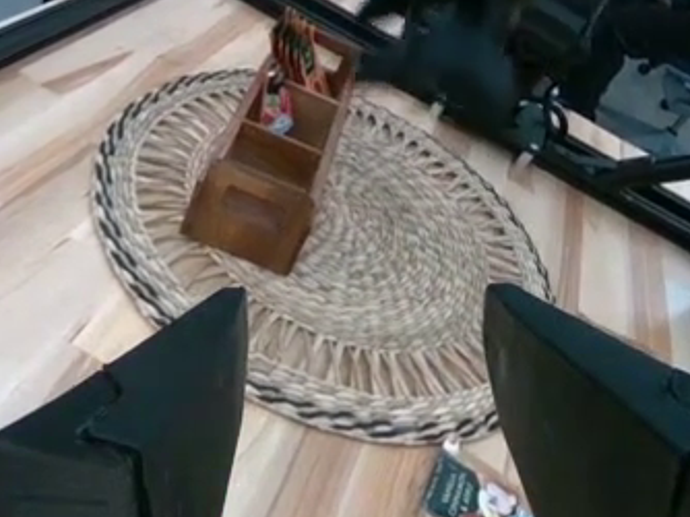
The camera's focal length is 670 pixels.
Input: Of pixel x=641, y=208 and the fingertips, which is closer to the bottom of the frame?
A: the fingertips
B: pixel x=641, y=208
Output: A: the fingertips
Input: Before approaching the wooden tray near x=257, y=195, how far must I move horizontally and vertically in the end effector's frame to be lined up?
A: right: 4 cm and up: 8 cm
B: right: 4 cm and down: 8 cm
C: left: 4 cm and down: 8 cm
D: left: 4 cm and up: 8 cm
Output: C: left: 4 cm and down: 8 cm
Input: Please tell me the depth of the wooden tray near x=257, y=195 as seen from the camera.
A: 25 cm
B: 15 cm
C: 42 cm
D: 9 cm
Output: C: 42 cm
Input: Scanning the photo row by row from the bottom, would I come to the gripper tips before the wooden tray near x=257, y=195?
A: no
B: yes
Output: B: yes
